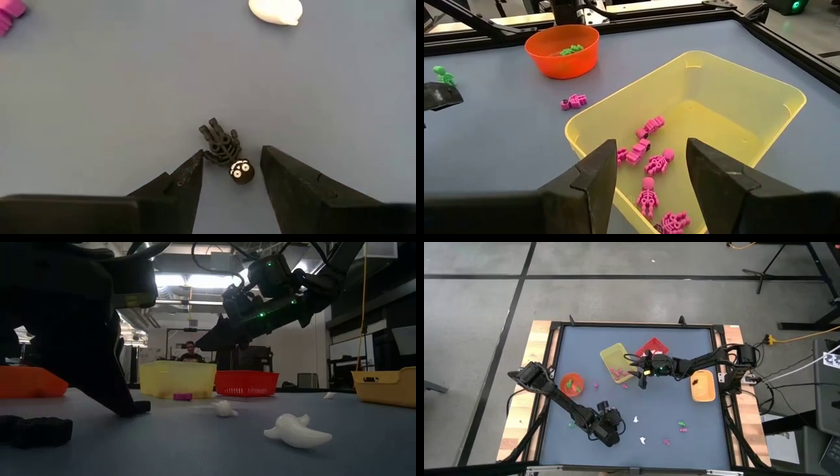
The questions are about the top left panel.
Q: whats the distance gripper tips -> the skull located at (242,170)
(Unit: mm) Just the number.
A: 17
